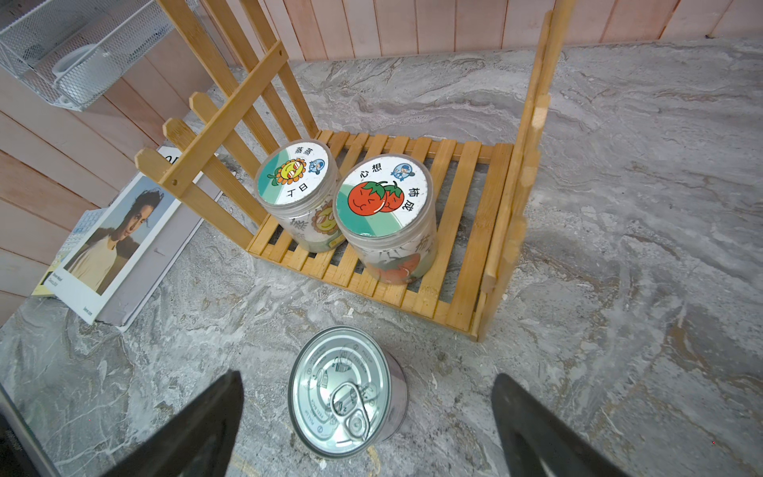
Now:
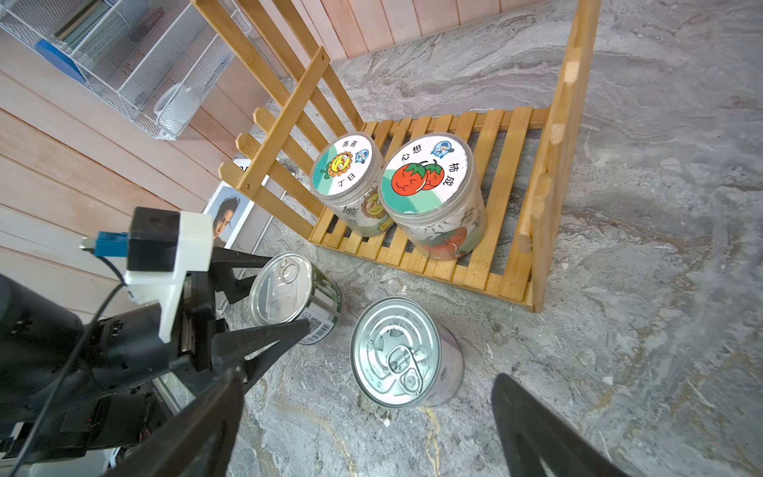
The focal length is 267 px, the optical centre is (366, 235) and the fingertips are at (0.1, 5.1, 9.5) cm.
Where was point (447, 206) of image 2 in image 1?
[406, 231]
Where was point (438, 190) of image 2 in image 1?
[398, 214]
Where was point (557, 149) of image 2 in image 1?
[526, 191]
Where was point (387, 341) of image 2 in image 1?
[332, 376]
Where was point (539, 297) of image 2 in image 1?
[485, 328]
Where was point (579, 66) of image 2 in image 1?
[545, 114]
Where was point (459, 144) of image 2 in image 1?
[420, 169]
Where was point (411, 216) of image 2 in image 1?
[367, 238]
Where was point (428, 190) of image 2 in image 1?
[386, 212]
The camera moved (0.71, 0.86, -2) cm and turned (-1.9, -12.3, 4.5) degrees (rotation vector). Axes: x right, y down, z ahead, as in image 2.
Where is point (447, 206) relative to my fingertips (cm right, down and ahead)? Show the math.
Match in image 1: (406, 231)
Lens distortion: small
Corrected for the turn = (406, 231) rotated by (1.9, 12.3, -4.5) degrees = (467, 216)
Shift in x = 467 - 447 = 20 px
Pixels from centre = 467 - 366 = 101 px
Depth = (focal length * move right - pixels from centre * move ahead) / shift = (267 * 0.71 - 101 * (-2)) / 20 = (189.57 - (-202)) / 20 = 391.57 / 20 = 19.6 cm
Right of the camera = (x - centre x) * depth / focal length = (447 - 366) * 19.6 / 267 = 5.9 cm
Down from the camera = (y - centre y) * depth / focal length = (206 - 235) * 19.6 / 267 = -2.1 cm
From the fingertips = (right, down, depth) - fingertips = (5.9, -2.1, 19.6) - (0.1, 5.1, 9.5) = (5.8, -7.2, 10.1) cm
If I closed now, would that point be between the fingertips? no
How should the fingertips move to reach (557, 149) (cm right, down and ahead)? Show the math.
Match in image 1: (526, 191)
Lens distortion: small
Corrected for the turn = (526, 191) rotated by (1.9, 12.3, -4.5) degrees = (613, 156)
Shift in x = 613 - 557 = 56 px
Pixels from centre = 613 - 366 = 247 px
Depth = (focal length * move right - pixels from centre * move ahead) / shift = (267 * 0.71 - 247 * (-2)) / 56 = (189.57 - (-494)) / 56 = 683.57 / 56 = 12.2 cm
Right of the camera: about 8.8 cm
Down from the camera: about -3.7 cm
From the fingertips = (right, down, depth) - fingertips = (8.8, -3.7, 12.2) - (0.1, 5.1, 9.5) = (8.7, -8.8, 2.7) cm
If I closed now, would that point be between the fingertips? no
